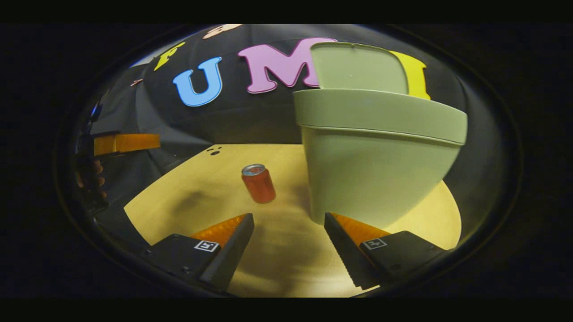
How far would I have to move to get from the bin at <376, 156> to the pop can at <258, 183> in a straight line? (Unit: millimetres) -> 269
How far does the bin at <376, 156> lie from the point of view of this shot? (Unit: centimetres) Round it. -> 13
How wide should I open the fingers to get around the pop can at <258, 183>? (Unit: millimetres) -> 68
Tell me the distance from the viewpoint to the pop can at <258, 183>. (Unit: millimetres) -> 335
